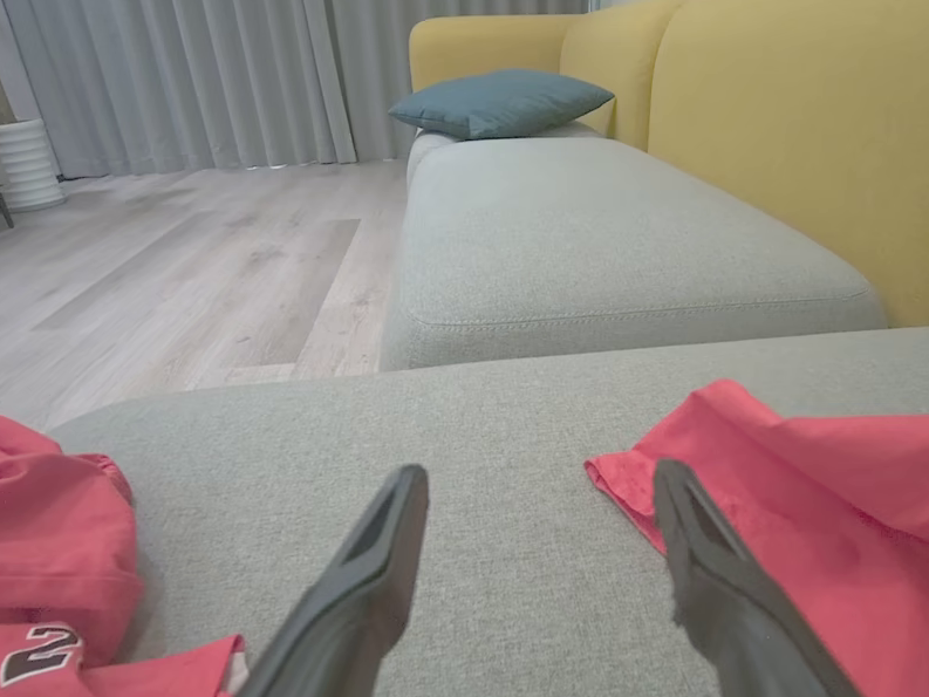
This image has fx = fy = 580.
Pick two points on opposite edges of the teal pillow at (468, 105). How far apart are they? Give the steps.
Physical span ≈ 64.7 cm
Opposite edges: (391, 109), (610, 98)
Apparent span = √((610 − 391)² + (109 − 98)²) = 219 px
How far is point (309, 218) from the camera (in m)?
2.263
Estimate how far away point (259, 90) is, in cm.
312.0
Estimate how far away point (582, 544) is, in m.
0.248
